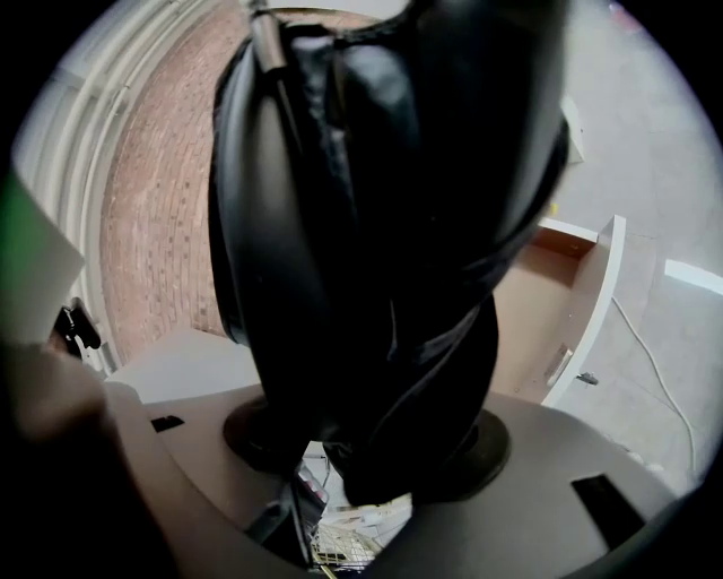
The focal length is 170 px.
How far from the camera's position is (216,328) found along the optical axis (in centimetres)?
72.6
